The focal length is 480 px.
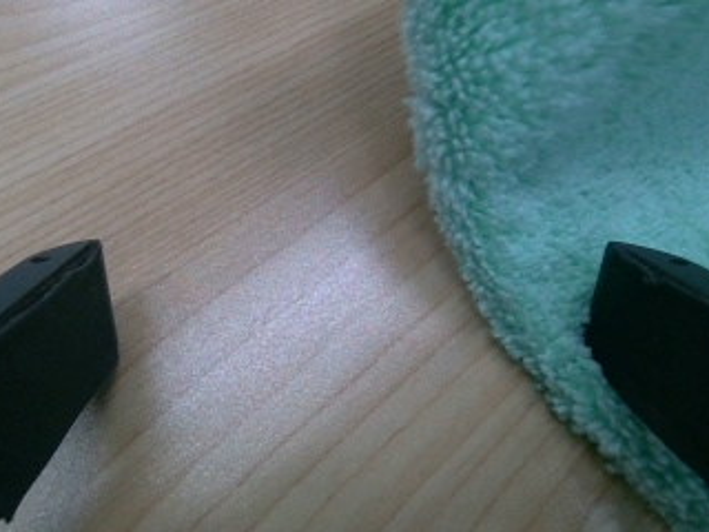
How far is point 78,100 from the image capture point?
114 mm

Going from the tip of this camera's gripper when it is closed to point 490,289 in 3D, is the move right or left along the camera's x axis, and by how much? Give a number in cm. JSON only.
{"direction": "right", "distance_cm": 2.4}

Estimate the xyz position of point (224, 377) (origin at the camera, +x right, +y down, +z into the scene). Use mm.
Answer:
(-25, 22, 92)

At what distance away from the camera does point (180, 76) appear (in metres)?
0.12

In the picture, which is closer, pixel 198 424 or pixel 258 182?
pixel 198 424

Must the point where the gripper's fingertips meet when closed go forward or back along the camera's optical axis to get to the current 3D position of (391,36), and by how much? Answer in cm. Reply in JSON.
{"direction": "forward", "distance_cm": 2.0}

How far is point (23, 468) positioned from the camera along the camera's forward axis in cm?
6.0

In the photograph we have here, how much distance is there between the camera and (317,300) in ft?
0.33

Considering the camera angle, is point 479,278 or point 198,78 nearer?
point 479,278

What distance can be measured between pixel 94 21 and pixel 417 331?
11.8cm

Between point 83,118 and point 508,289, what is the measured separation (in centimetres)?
10.5

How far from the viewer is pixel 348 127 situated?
118 mm

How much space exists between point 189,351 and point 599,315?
75 mm

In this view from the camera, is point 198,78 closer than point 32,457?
No

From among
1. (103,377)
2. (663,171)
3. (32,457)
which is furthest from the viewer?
(663,171)

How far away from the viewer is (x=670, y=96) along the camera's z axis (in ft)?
0.34

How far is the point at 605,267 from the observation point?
0.272 ft

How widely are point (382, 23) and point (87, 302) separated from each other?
0.351 ft

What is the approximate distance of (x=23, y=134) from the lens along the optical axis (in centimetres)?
10.9

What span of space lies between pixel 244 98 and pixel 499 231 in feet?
0.23

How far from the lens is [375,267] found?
0.342 ft

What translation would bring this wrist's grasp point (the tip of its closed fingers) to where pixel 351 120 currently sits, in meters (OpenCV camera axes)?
(-0.003, -0.038, 0.007)

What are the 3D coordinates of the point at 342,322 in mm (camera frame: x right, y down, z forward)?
(-3, 12, 99)

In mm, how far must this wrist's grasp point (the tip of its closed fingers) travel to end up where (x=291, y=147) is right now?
35

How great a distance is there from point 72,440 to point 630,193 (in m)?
0.12

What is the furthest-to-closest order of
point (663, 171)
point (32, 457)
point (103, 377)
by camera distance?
point (663, 171) → point (103, 377) → point (32, 457)

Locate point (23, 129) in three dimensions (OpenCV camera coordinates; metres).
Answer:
(-0.080, -0.033, 0.110)
